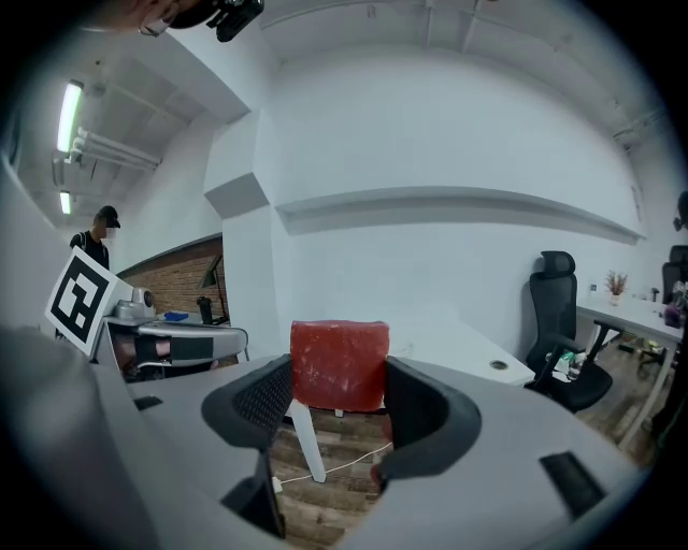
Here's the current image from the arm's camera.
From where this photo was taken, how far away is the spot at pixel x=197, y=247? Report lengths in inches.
47.8 in

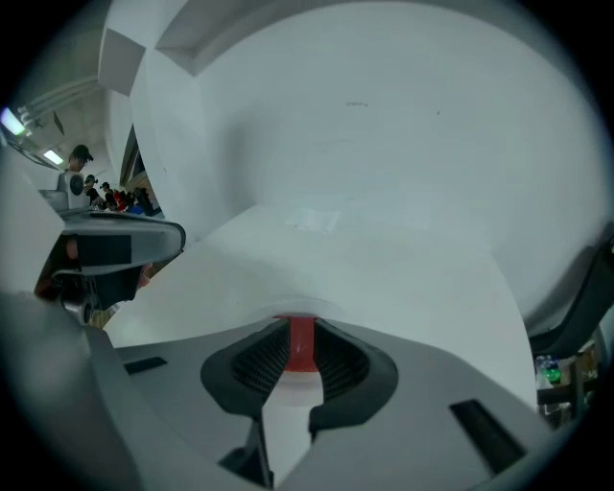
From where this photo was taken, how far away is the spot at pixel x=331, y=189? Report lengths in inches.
14.7 in

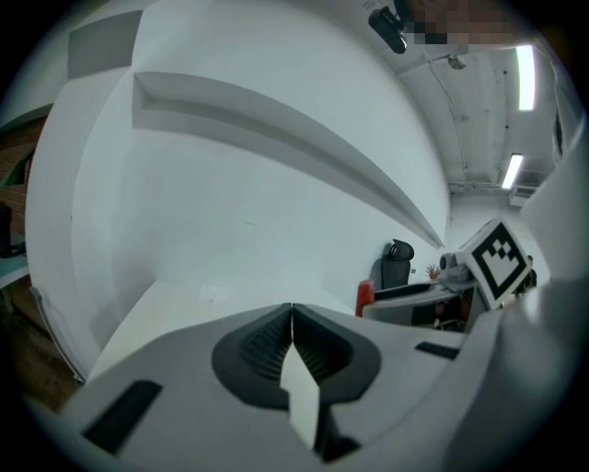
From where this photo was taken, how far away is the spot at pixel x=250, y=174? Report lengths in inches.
20.0 in

